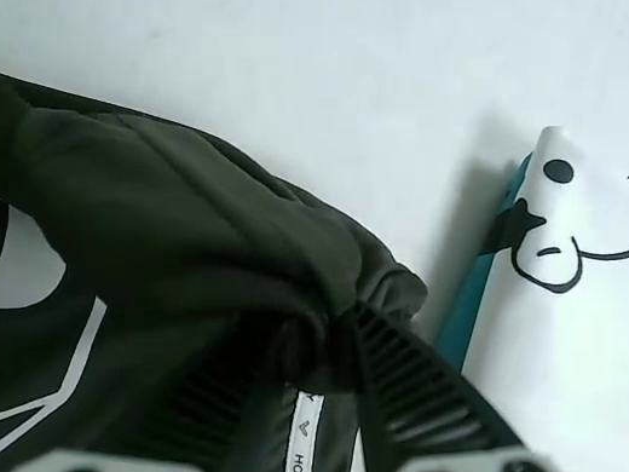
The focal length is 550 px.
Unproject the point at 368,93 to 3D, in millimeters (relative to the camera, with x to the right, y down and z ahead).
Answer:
(23, -62, 236)

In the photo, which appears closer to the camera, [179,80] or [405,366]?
[405,366]

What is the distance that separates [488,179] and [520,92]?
0.05 m

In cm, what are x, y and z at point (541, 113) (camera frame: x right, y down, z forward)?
(10.6, -5.7, 25.2)

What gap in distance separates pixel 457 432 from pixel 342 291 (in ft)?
0.17

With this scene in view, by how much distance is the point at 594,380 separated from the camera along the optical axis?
19.2 cm

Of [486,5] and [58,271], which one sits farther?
[486,5]

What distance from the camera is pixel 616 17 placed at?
0.878 ft

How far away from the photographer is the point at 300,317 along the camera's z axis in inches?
5.01

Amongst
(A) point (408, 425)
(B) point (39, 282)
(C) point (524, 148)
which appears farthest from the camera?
(C) point (524, 148)

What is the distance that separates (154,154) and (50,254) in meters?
0.06

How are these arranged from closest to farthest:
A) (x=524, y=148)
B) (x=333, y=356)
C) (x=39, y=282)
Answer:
(x=333, y=356) < (x=39, y=282) < (x=524, y=148)

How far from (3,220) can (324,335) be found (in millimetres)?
121

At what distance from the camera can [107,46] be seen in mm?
217

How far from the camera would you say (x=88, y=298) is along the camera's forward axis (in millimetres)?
182

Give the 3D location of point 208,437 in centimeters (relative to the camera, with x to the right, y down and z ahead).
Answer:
(-1.7, 3.2, 8.8)

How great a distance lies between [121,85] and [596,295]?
0.20 m

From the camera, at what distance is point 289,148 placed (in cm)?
22.6

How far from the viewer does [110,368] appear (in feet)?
0.57

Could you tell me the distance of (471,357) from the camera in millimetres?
198

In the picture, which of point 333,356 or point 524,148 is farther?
point 524,148

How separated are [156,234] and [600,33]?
0.24m

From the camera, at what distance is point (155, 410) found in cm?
9.1
